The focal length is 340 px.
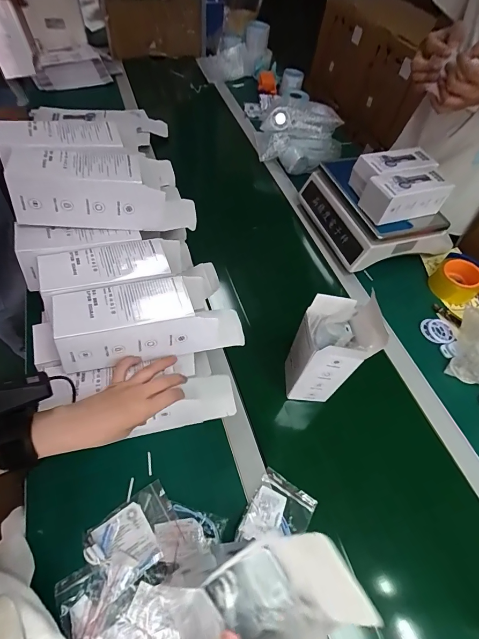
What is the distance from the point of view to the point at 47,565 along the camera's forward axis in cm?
44.1

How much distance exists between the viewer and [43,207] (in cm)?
43.7

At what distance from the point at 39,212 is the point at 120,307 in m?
0.175

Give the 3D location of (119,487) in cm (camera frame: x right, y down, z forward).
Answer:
(-18.1, 25.3, 50.4)

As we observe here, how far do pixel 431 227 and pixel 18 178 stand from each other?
2.464 feet

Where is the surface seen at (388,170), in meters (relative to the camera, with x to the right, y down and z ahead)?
(0.305, -0.305, 0.690)

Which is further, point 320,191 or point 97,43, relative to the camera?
point 97,43

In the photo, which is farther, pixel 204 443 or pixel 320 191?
pixel 320 191

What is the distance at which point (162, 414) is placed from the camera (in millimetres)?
446

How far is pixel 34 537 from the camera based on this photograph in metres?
0.447

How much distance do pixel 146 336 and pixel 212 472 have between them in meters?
0.256

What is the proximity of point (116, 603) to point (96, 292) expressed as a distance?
378 mm

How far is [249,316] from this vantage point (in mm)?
1085

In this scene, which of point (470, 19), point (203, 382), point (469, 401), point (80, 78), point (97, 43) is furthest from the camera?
point (97, 43)

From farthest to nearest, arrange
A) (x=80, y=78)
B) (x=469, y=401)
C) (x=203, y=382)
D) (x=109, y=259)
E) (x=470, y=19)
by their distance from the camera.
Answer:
(x=80, y=78) → (x=470, y=19) → (x=469, y=401) → (x=203, y=382) → (x=109, y=259)

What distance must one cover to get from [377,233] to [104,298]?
1.790 feet

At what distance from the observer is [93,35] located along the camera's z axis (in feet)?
4.136

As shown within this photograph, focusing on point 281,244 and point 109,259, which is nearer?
point 109,259

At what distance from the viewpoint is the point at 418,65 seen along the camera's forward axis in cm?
62.7

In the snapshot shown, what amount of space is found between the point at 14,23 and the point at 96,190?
45.4 centimetres

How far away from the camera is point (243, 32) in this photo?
1222mm

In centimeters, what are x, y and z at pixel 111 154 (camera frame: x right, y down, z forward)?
(-18.2, -23.5, 47.5)

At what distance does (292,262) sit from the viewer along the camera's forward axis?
3.233 ft
